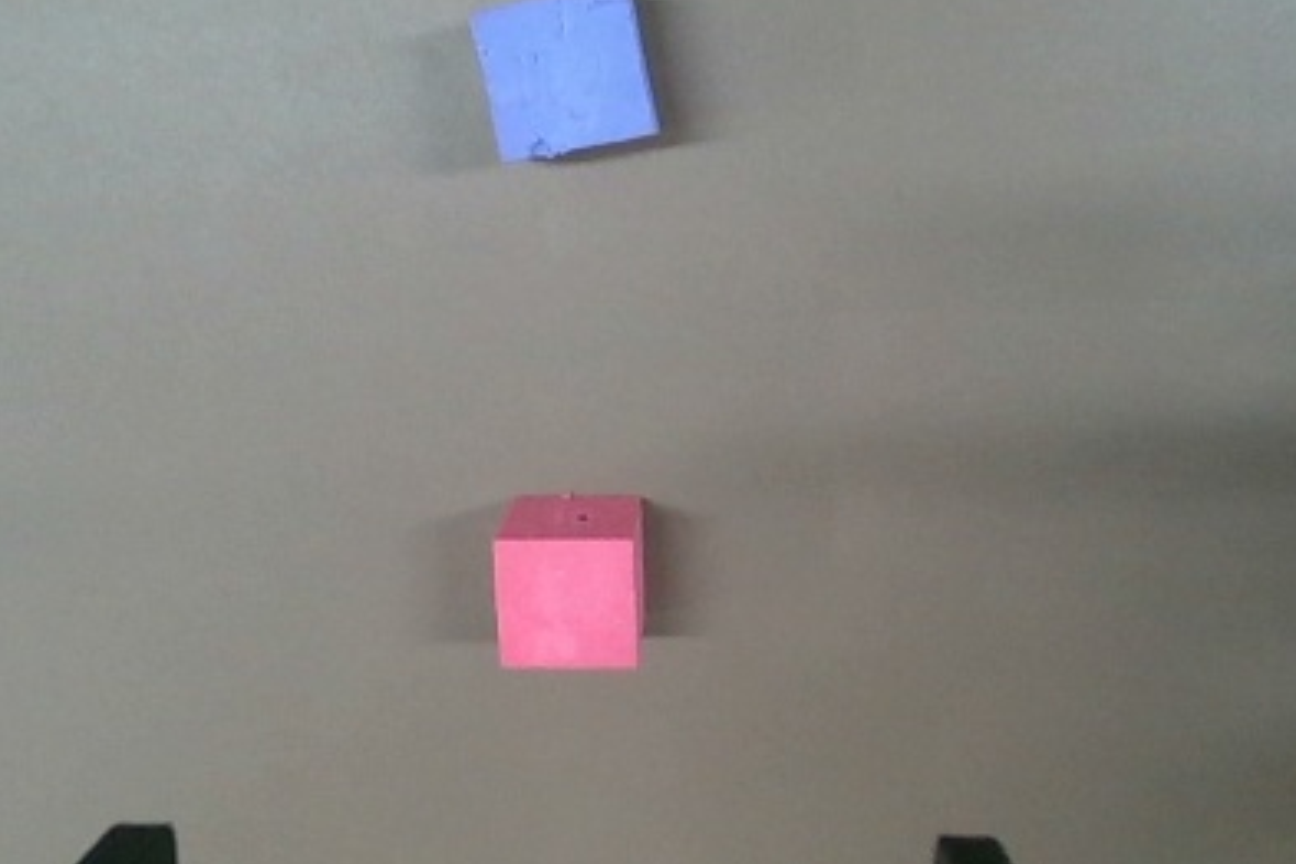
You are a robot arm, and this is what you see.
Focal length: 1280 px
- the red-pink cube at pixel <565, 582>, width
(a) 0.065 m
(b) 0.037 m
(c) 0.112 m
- (a)
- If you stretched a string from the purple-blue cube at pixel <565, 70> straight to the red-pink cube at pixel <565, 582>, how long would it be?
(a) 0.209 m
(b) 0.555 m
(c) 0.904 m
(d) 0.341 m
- (a)
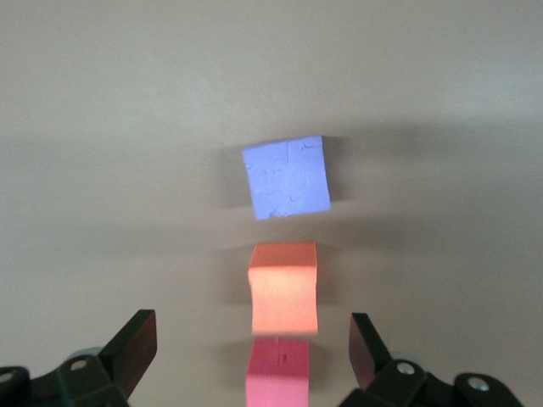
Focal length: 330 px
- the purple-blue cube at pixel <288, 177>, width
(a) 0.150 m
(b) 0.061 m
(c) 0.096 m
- (b)
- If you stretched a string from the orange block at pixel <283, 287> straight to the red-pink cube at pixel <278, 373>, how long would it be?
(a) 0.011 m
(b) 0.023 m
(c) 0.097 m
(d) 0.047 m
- (c)
